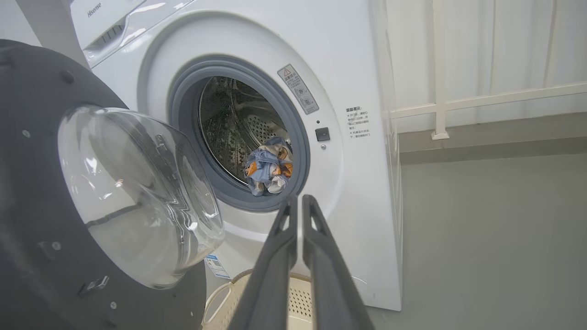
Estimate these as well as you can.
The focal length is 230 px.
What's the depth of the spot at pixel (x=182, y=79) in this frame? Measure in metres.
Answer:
That's 0.423 metres.
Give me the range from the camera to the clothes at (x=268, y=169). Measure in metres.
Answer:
That's 0.513 metres.
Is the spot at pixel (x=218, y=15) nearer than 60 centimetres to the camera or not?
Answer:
yes
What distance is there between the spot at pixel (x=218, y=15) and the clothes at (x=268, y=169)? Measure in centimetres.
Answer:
It comes to 29.2 centimetres.
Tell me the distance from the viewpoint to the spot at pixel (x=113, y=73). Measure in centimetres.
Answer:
I'd estimate 46.0 centimetres.
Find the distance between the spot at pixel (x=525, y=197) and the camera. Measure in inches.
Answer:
27.9 inches or so.
